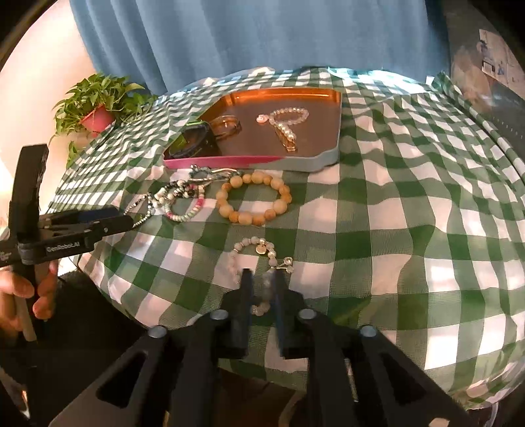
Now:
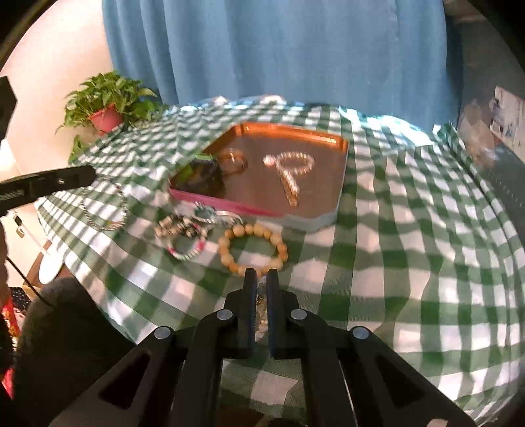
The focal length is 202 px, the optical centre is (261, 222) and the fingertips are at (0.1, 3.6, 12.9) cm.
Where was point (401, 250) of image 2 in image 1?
[414, 181]
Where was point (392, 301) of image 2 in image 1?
[418, 230]
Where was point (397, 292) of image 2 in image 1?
[421, 220]
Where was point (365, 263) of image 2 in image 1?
[378, 198]
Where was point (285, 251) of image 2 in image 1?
[288, 193]
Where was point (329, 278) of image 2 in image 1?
[342, 215]
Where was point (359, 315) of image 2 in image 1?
[384, 249]
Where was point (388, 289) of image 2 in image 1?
[409, 219]
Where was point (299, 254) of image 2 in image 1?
[304, 195]
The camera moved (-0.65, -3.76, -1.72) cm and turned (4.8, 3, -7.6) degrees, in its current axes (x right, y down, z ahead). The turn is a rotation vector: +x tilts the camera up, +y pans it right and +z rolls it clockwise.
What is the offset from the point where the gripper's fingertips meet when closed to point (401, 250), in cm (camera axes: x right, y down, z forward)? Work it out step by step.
Same point in image 1: (414, 181)
Lens distortion: too large to triangulate
Estimated depth ≈ 17.6 cm
Right of the camera ≈ 14.8 cm
Down from the camera ≈ 3.0 cm
Offset = (right, down, depth) - fingertips = (14.8, 3.0, 17.6) - (0.1, 3.6, 12.9) = (14.7, -0.6, 4.7) cm
Would closing now pinch that exact spot? no
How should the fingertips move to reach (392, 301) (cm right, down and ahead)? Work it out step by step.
Same point in image 1: (418, 230)
Lens distortion: too large to triangulate
Estimated depth ≈ 14.2 cm
Right of the camera ≈ 11.7 cm
Down from the camera ≈ 7.0 cm
Offset = (right, down, depth) - fingertips = (11.7, 7.0, 14.2) - (0.1, 3.6, 12.9) = (11.6, 3.4, 1.3) cm
Would closing now pinch that exact spot? no
